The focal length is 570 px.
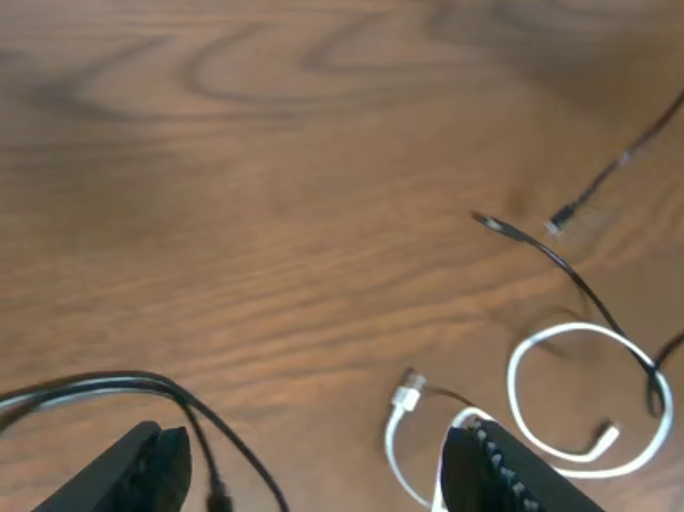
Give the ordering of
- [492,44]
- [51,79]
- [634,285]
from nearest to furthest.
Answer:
[51,79]
[634,285]
[492,44]

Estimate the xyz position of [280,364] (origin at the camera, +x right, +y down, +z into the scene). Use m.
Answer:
(-0.041, 0.071, 0.373)

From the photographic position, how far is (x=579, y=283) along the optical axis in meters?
0.491

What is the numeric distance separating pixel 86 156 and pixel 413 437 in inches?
11.43

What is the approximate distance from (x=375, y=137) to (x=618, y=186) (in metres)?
0.254

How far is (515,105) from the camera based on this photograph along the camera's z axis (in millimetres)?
534

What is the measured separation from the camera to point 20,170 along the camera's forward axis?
0.350m

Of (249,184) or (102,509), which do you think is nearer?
(102,509)

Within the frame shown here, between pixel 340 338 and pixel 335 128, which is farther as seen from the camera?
pixel 335 128

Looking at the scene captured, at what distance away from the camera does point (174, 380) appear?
13.58 inches

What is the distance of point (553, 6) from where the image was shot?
0.606m

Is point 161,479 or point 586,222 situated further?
point 586,222

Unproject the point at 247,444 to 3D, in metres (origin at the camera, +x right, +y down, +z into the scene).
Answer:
(-0.059, 0.116, 0.349)

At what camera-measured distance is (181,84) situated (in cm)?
41.3

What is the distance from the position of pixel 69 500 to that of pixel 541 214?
0.485 meters

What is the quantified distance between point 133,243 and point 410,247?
20.2 cm

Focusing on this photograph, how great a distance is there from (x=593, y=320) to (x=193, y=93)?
1.220 ft

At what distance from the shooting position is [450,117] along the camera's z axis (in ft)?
1.635

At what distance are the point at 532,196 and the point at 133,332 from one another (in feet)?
1.146

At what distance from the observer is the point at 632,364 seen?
1.588 feet

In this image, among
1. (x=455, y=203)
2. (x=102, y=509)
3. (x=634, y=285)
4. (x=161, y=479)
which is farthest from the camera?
(x=634, y=285)

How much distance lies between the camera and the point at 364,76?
1.570 feet

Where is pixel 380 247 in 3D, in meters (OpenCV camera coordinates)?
(0.028, -0.007, 0.430)
